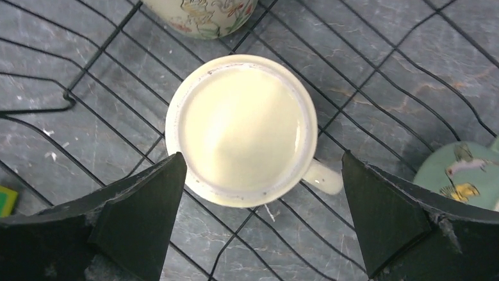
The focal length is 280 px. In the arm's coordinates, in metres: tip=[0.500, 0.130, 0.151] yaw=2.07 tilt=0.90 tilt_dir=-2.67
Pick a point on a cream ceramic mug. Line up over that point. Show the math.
Cream ceramic mug: at (241, 124)
Going straight down, the gripper lands at: (261, 154)
Error right in the picture ≈ -0.013 m
Error up in the picture ≈ 0.020 m
Picture right, in the arm's axes = (cos(yaw), sin(yaw)) = (cos(2.07), sin(2.07)) = (-0.479, 0.878)
Picture up, in the arm's axes = (-sin(yaw), cos(yaw)) = (-0.878, -0.479)
Move = error right · picture right + error up · picture up = -0.013 · (-0.479, 0.878) + 0.020 · (-0.878, -0.479) = (-0.011, -0.021) m
New position = tip + move = (0.500, 0.130) + (-0.011, -0.021) = (0.489, 0.109) m
Distance to move = √((-0.011)² + (-0.021)²) = 0.024 m
Lined up already (within 0.02 m)? 0.024 ≥ 0.02, so no
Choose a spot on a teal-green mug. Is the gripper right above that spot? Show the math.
Teal-green mug: at (467, 172)
Going straight down, the gripper lands at: (261, 154)
Error right in the picture ≈ 0.165 m
Error up in the picture ≈ -0.018 m
Picture right, in the arm's axes = (cos(yaw), sin(yaw)) = (cos(2.07), sin(2.07)) = (-0.479, 0.878)
Picture up, in the arm's axes = (-sin(yaw), cos(yaw)) = (-0.878, -0.479)
Move = error right · picture right + error up · picture up = 0.165 · (-0.479, 0.878) + (-0.018) · (-0.878, -0.479) = (-0.063, 0.153) m
New position = tip + move = (0.500, 0.130) + (-0.063, 0.153) = (0.437, 0.283) m
Distance to move = √((-0.063)² + 0.153²) = 0.165 m
Lined up (within 0.02 m)? 0.165 ≥ 0.02, so no
